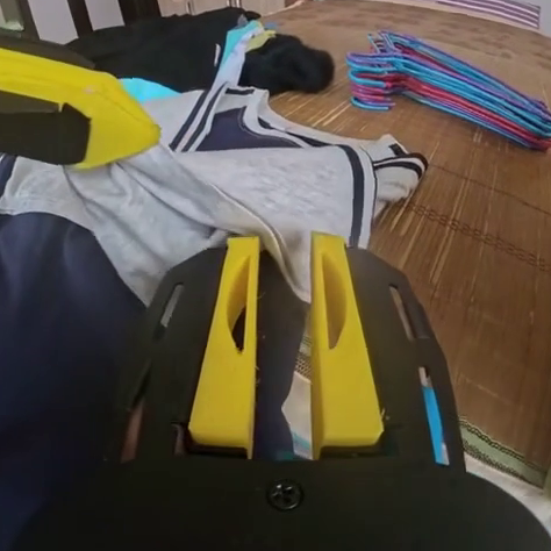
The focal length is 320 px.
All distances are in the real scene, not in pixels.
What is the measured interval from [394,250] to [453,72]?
0.522m

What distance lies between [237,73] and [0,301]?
0.746 meters

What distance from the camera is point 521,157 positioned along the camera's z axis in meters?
0.533

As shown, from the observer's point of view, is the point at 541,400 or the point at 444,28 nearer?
the point at 541,400

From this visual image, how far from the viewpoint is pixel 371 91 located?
633mm

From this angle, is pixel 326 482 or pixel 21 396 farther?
pixel 21 396

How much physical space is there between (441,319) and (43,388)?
459mm

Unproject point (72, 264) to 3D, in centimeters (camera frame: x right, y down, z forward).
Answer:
(-28.3, -1.0, 40.3)

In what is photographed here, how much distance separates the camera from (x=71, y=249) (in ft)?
1.361

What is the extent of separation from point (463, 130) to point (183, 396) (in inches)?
30.43

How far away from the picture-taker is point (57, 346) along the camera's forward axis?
336mm

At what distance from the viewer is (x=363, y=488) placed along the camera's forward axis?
0.049 meters

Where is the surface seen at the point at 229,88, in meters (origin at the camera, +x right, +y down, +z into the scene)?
(-0.117, -0.456, 0.708)

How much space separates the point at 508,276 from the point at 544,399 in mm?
170

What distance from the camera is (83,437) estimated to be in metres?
0.275

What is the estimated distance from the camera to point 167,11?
2.561 m

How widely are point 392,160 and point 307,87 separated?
41.7 cm

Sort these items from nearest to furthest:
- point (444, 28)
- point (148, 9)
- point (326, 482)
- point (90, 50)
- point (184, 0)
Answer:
1. point (326, 482)
2. point (90, 50)
3. point (444, 28)
4. point (184, 0)
5. point (148, 9)

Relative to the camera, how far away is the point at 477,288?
1.189 ft

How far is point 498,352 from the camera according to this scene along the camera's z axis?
12.22 inches

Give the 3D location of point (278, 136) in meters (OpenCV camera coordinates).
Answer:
(0.005, -0.265, 0.583)

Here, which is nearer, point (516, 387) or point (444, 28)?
point (516, 387)

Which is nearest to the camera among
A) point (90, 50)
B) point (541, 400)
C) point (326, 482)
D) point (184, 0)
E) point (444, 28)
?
point (326, 482)
